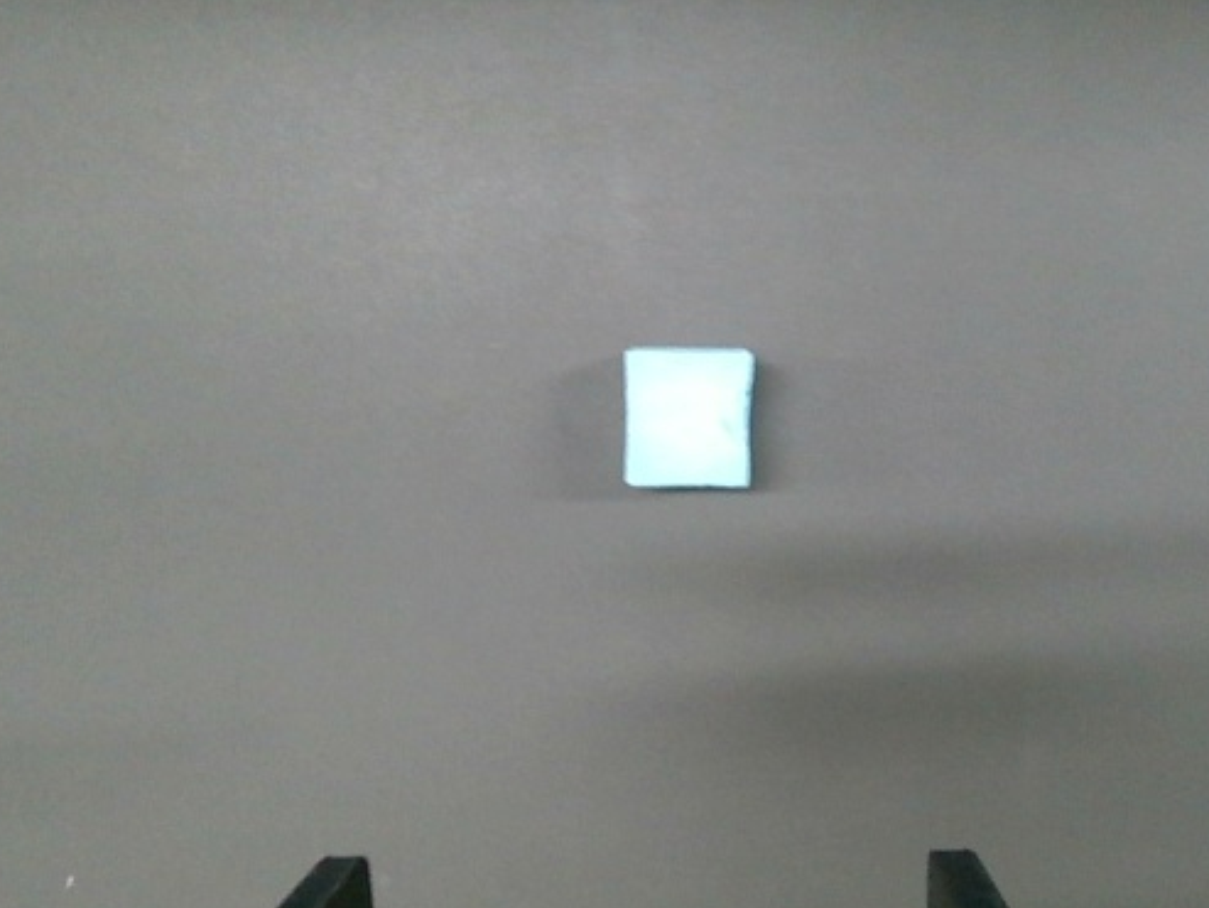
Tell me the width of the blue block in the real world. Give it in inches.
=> 2.3
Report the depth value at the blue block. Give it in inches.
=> 17.5
